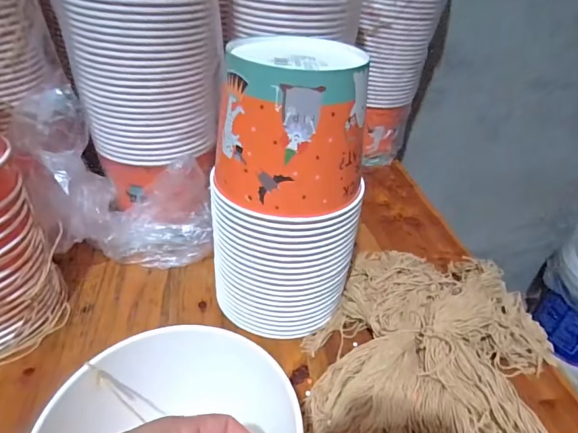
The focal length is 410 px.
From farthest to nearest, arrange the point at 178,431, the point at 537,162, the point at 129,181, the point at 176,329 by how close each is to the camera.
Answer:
the point at 537,162 > the point at 129,181 > the point at 176,329 > the point at 178,431

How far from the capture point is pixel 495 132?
1.088 meters

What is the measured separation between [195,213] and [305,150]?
0.269 m

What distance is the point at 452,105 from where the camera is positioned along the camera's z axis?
1.047 m

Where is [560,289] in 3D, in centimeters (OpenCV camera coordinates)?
(82.2, 22.1, 122.9)

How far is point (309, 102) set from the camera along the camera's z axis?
13.16 inches

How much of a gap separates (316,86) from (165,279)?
13.57 inches

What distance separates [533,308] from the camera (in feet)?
4.680

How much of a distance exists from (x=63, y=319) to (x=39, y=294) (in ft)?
0.138

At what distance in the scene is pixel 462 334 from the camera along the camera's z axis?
429 millimetres

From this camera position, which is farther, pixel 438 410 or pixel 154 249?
pixel 154 249

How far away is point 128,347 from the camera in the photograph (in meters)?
0.299

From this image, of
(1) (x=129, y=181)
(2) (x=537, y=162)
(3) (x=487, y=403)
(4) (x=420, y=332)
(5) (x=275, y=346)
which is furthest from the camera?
(2) (x=537, y=162)

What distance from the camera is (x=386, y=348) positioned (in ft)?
1.386

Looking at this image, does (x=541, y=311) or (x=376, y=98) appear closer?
(x=376, y=98)

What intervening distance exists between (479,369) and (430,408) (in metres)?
0.066

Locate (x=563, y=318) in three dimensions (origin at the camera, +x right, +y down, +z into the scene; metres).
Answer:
(0.844, 0.314, 1.249)

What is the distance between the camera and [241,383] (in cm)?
29.4

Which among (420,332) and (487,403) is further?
(420,332)

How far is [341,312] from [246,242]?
0.150m

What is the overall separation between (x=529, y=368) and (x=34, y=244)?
570 mm

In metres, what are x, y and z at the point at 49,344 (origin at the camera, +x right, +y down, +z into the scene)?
(-0.268, 0.143, 0.453)

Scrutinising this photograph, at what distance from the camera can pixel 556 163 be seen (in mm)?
1194
